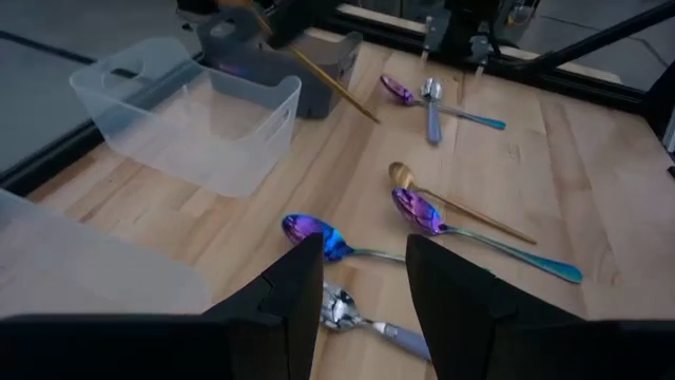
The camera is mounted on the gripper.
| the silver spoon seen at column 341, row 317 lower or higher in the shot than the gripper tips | lower |
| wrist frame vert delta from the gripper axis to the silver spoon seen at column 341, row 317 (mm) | 127 down |
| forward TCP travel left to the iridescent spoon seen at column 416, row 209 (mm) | 220 |
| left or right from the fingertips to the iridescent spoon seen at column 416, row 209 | right |
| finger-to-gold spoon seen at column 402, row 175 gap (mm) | 284 |
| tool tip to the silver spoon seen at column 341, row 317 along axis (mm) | 122 |
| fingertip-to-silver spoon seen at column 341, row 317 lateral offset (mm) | 9 to the left |
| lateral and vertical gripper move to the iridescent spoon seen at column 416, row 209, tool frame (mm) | 65 to the right, 77 down |
